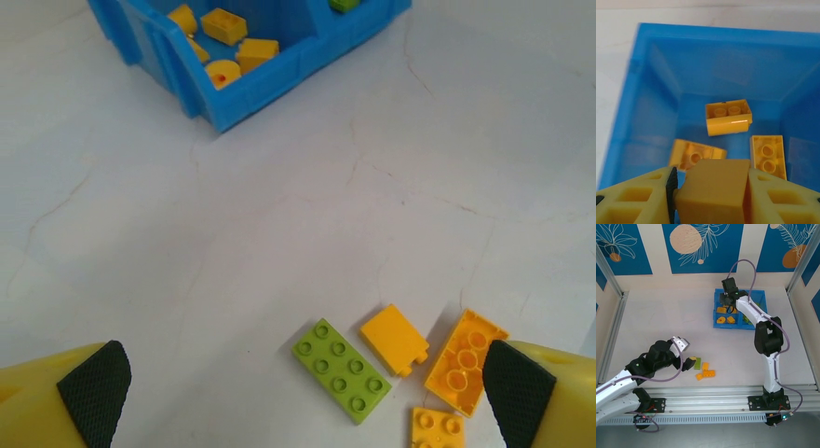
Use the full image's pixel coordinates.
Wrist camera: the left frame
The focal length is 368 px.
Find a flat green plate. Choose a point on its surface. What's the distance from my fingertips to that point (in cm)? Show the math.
Where the fingertips would meet: pixel (304, 360), depth ≈ 9.4 cm
Flat green plate: pixel (341, 370), depth ≈ 23.8 cm
Forward = object depth - fingertip depth = 23.8 - 9.4 = 14.4 cm
Right of the fingertips ≈ 2.6 cm
Down from the fingertips ≈ 6.0 cm
Straight-line distance = √(forward² + right² + down²) = √(14.4² + 2.6² + 6.0²) = 15.8 cm
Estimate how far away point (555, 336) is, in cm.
26.4
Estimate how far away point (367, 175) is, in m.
0.35
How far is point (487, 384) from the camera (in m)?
0.09
